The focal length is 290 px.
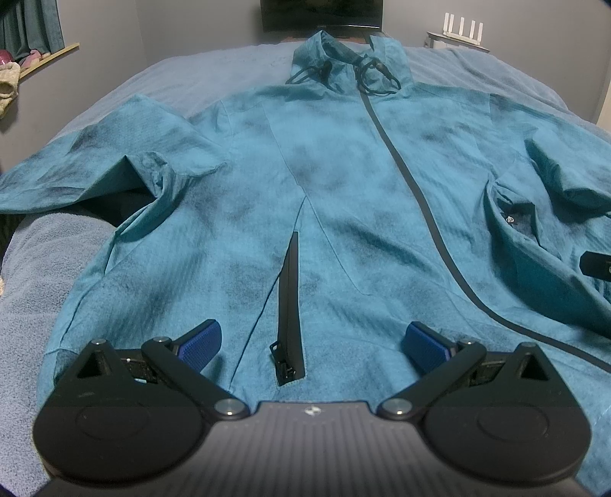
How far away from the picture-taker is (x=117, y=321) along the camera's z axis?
0.147 metres

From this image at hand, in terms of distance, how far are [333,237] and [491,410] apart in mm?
240

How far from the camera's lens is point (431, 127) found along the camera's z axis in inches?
17.11

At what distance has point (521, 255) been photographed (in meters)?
0.227

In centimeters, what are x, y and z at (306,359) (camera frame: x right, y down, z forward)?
(0.1, 7.2, 18.9)

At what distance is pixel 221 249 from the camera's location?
0.264 meters

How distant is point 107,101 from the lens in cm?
72.6

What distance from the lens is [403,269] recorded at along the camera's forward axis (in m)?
0.255

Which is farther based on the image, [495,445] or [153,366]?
[153,366]

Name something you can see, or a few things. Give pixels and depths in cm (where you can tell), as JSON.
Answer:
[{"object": "curtain", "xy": [34, 23]}, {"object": "large teal jacket", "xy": [343, 199], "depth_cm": 33.0}]

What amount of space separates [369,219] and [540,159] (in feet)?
1.214

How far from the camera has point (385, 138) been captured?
41.9 centimetres

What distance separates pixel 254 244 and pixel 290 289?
67 mm

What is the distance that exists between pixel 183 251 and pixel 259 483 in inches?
8.00

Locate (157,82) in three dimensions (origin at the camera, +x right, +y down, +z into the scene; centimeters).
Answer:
(-51.6, -60.6, 75.0)

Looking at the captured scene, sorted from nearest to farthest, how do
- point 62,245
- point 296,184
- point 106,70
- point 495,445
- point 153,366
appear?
point 495,445 < point 153,366 < point 62,245 < point 296,184 < point 106,70

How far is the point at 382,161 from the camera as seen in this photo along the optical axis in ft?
1.247

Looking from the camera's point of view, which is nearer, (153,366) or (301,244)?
(153,366)
